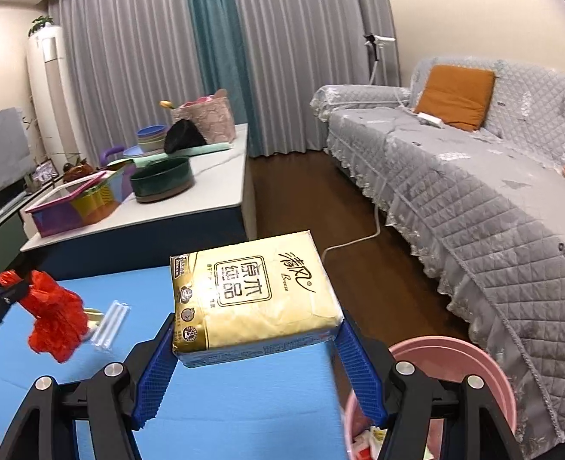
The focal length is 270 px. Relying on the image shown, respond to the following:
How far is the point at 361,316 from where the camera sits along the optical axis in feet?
2.32

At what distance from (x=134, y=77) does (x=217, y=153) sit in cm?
173.6

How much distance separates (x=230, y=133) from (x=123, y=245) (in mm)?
645

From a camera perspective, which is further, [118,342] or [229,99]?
[229,99]

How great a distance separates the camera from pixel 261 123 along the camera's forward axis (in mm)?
2083

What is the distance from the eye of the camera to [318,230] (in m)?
1.14

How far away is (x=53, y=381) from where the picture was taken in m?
0.05

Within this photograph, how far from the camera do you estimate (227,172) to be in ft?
2.00

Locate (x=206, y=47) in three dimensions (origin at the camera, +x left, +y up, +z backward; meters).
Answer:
(0.559, 1.487, -1.688)

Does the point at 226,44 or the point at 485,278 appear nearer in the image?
the point at 485,278

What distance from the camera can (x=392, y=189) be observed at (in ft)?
2.99

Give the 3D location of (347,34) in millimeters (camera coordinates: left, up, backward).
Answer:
(-594, 1681, -1765)

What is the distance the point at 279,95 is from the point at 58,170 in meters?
1.87

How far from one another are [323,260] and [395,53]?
6.784 ft

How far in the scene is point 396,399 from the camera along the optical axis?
6.0 centimetres

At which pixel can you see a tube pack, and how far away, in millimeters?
(113, 324), 333 millimeters

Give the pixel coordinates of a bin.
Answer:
(491, 382)

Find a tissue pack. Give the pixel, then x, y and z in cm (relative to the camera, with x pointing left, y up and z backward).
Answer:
[254, 292], at (1.1, -2.5, -10.3)

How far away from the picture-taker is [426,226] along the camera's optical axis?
0.72 meters

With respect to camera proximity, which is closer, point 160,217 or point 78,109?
point 160,217
